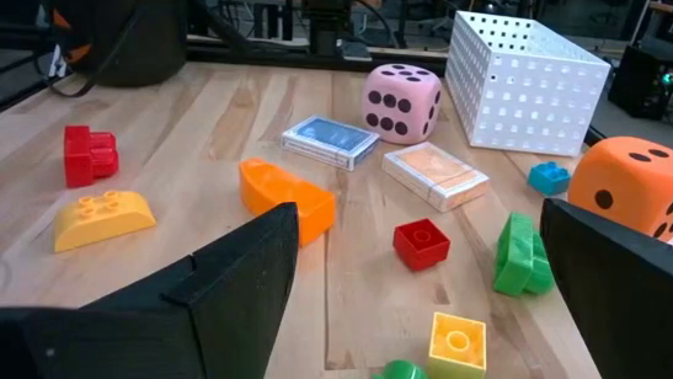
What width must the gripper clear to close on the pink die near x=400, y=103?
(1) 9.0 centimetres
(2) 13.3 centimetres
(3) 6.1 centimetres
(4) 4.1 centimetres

1

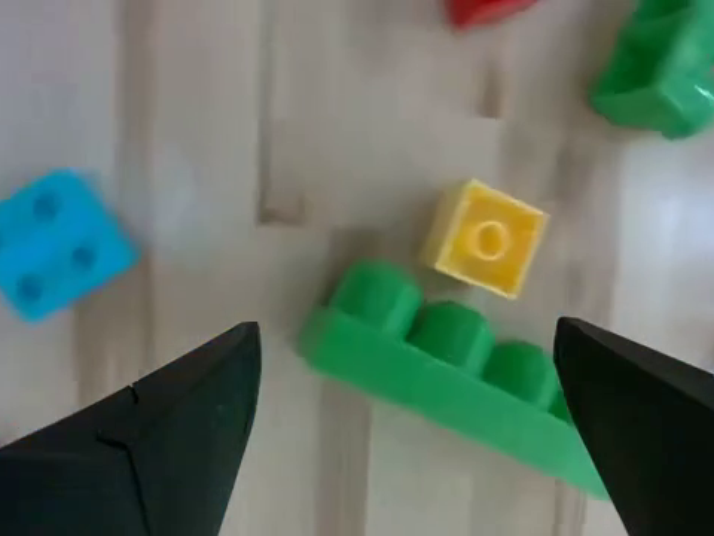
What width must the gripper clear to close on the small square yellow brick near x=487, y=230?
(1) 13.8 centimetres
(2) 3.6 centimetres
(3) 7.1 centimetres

2

